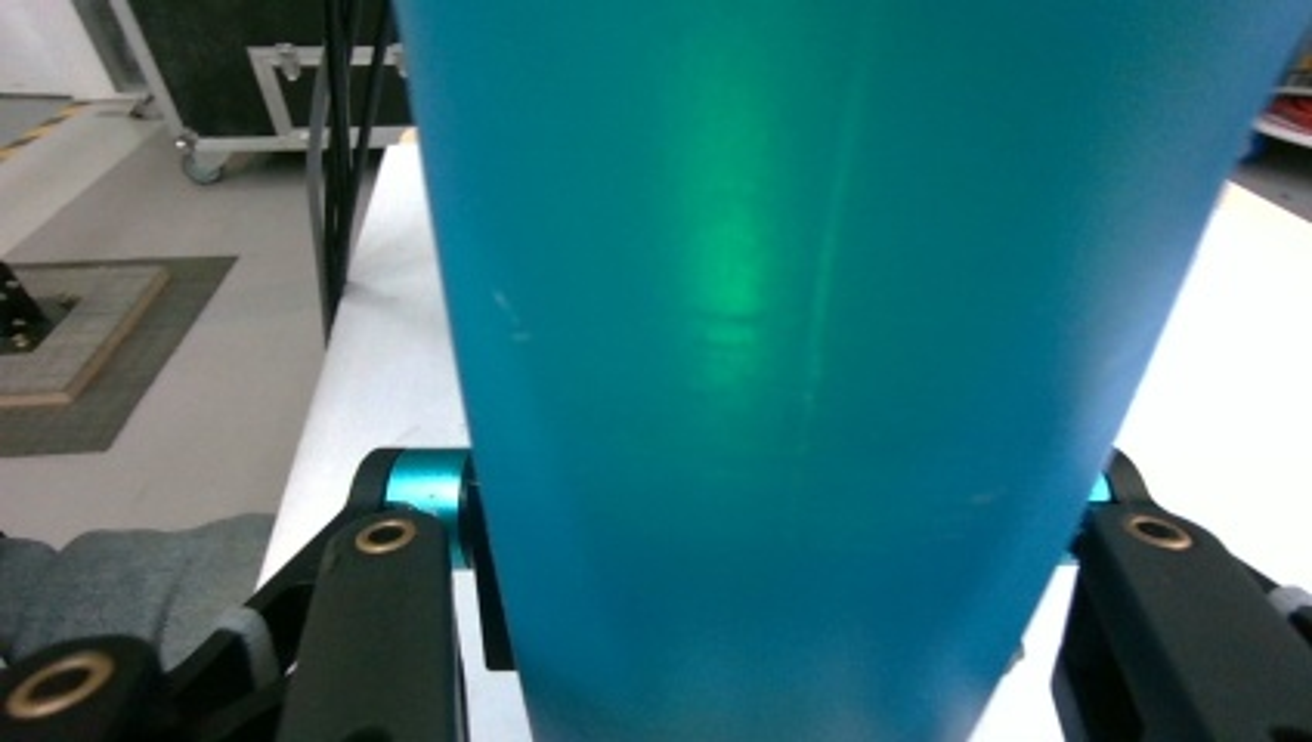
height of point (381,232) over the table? About 0.0 cm
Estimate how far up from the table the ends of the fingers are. About 10.9 cm
